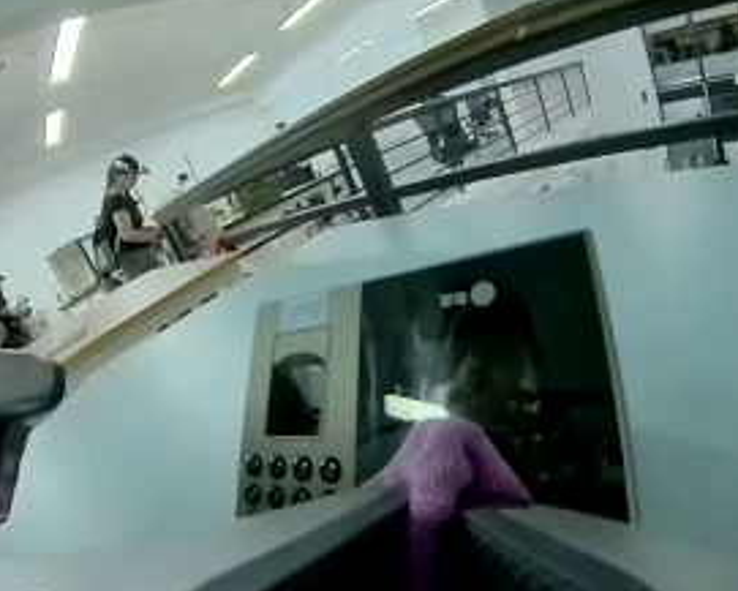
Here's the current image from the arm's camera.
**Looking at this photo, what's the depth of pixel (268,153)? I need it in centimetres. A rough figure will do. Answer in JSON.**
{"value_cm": 115}

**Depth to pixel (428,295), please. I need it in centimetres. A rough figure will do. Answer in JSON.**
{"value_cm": 15}

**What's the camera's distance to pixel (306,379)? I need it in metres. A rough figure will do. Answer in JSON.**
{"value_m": 0.17}

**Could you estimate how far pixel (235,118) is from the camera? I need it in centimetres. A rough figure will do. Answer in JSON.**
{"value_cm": 598}

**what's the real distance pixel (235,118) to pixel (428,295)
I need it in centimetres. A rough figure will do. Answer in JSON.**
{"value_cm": 677}

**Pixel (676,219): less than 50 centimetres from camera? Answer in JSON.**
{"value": true}

